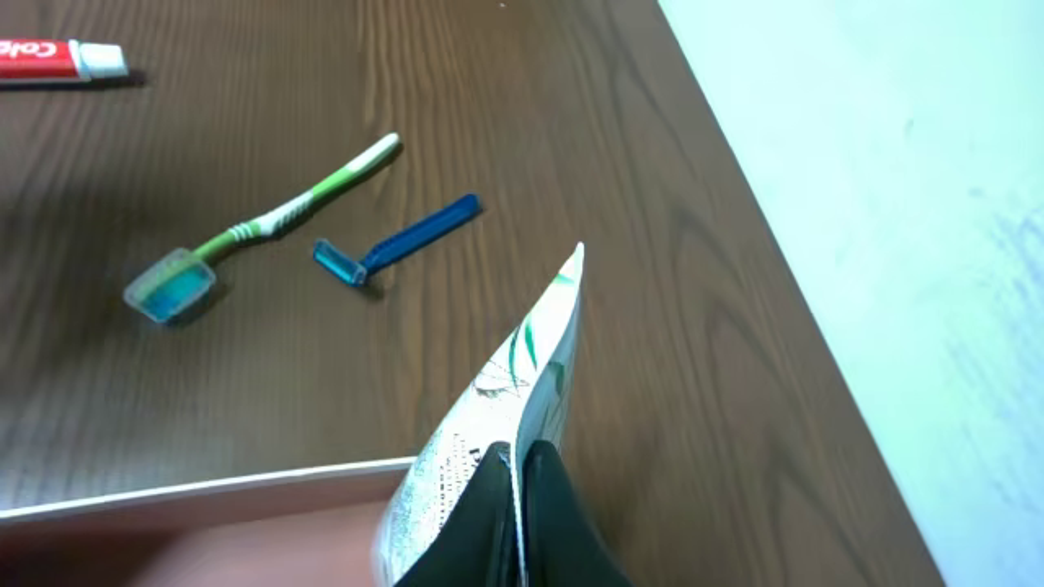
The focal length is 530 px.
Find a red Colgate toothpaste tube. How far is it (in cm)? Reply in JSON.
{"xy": [38, 62], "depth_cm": 28.7}
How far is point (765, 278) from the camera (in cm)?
43.9
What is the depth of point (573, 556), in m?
0.06
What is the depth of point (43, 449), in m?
0.22
